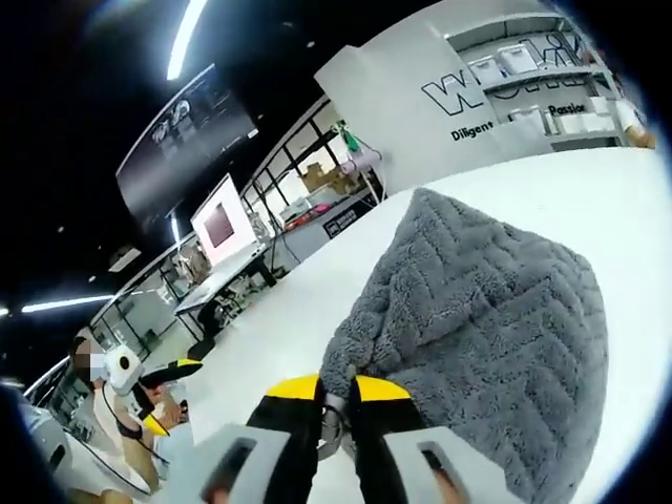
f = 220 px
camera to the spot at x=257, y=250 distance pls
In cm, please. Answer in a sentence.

The camera is 58 centimeters from the spot at x=257, y=250.

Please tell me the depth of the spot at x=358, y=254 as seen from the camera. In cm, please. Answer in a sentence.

The camera is 55 centimeters from the spot at x=358, y=254.

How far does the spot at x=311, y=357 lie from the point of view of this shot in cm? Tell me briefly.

28 centimeters, roughly.

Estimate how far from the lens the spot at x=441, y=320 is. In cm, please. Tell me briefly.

11 centimeters.

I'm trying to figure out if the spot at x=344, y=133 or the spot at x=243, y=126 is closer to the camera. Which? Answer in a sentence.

I'd say the spot at x=243, y=126.

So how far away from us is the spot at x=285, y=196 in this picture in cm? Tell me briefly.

510 centimeters from the camera.

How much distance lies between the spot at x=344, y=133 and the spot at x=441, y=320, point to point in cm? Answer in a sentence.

My estimate is 257 centimeters.

